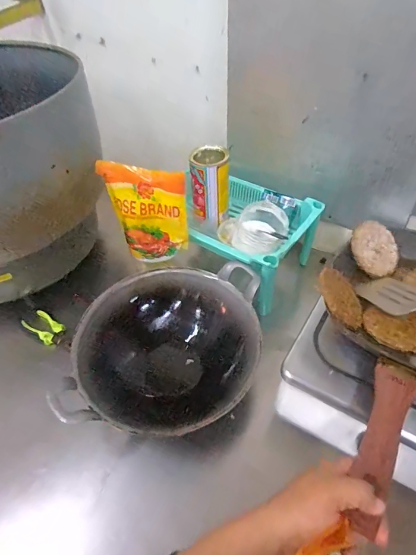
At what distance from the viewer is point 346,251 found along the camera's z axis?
546mm

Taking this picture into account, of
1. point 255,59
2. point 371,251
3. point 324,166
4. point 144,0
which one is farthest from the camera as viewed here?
point 144,0

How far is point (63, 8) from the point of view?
88.6 cm

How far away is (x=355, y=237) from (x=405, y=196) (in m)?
0.177

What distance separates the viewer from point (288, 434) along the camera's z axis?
0.575 meters

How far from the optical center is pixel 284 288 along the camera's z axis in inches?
32.02

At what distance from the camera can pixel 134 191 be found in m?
0.592

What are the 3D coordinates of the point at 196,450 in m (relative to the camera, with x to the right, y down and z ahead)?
(-0.022, 0.326, 0.684)

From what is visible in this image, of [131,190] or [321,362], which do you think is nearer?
[321,362]

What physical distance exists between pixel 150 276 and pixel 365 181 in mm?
427

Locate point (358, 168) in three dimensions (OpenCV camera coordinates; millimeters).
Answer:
(272, -197, 656)

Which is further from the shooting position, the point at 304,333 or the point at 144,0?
the point at 144,0

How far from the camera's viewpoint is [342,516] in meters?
0.285

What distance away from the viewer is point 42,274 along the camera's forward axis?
0.695 meters

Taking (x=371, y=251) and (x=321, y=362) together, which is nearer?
(x=321, y=362)

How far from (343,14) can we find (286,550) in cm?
65.4

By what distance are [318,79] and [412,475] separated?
1.916ft

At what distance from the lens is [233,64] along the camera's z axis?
25.11 inches

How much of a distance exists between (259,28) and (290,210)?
0.306 meters

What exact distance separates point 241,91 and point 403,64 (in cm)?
26.3

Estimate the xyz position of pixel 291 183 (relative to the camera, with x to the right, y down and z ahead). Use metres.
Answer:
(0.168, -0.188, 0.730)

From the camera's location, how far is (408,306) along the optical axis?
1.471ft

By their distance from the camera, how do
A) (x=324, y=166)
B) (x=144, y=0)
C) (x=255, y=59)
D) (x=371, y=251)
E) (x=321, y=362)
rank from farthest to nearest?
(x=144, y=0) > (x=324, y=166) > (x=255, y=59) > (x=371, y=251) > (x=321, y=362)
